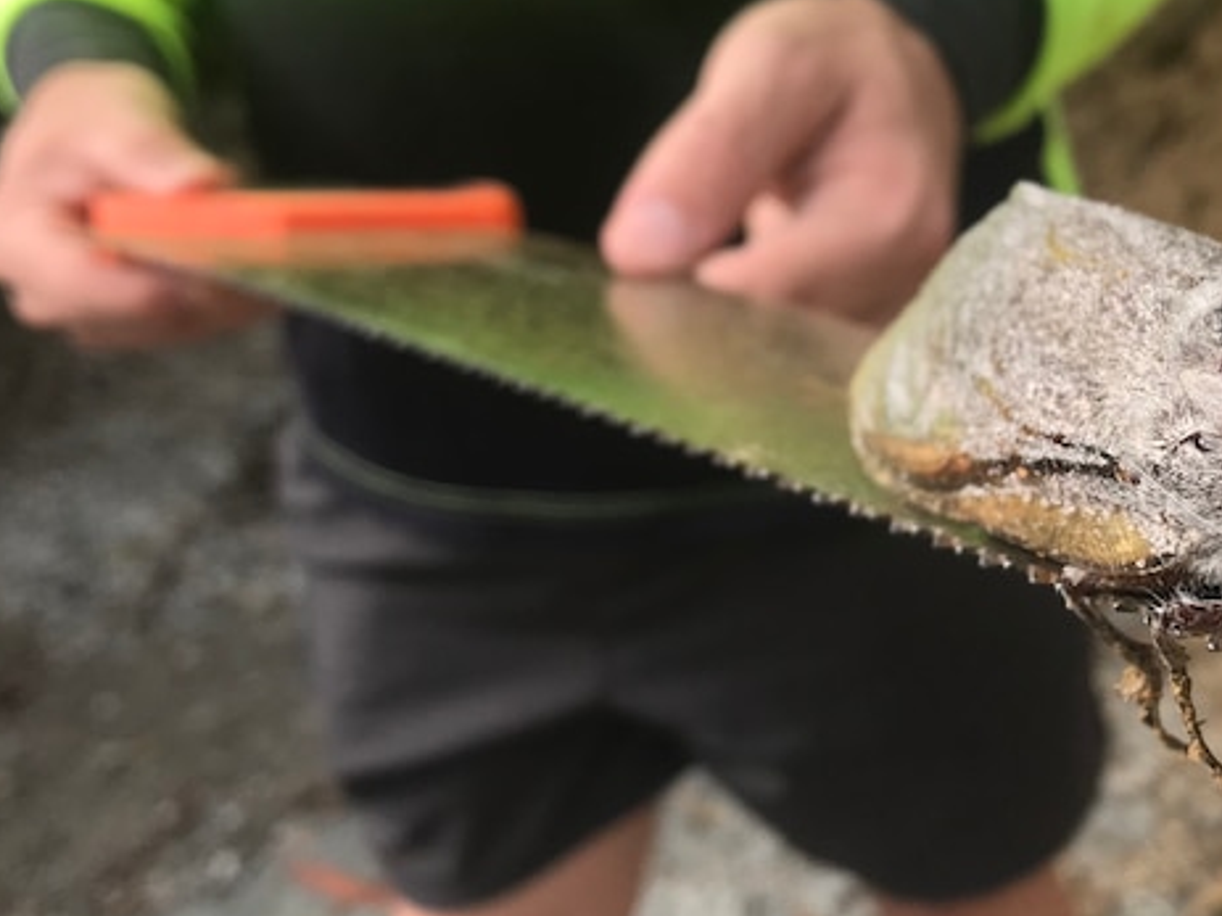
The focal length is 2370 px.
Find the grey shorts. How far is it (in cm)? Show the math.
Location: (679, 679)
Opposite edges: (315, 648), (1099, 727)
Size in pixels = sqrt((1099 - 315)^2 + (727 - 648)^2) = 788 px
Real size ≈ 34.6 cm
Depth = focal length * real size / size in pixels = 2370 * 34.6 / 788 = 104.1 cm
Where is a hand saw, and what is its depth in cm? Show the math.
Location: (542, 326)
Opposite edges: (98, 199), (1025, 563)
Size in pixels = sqrt((1025 - 98)^2 + (563 - 199)^2) = 996 px
Real size ≈ 32.8 cm
Depth = focal length * real size / size in pixels = 2370 * 32.8 / 996 = 78.0 cm
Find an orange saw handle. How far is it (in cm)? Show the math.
Location: (304, 215)
Opposite edges: (88, 215), (515, 209)
Size in pixels = sqrt((515 - 88)^2 + (215 - 209)^2) = 427 px
Real size ≈ 15.6 cm
Depth = focal length * real size / size in pixels = 2370 * 15.6 / 427 = 86.6 cm
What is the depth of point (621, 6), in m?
0.930
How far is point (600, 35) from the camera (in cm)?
93.6
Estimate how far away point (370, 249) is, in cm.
84.8
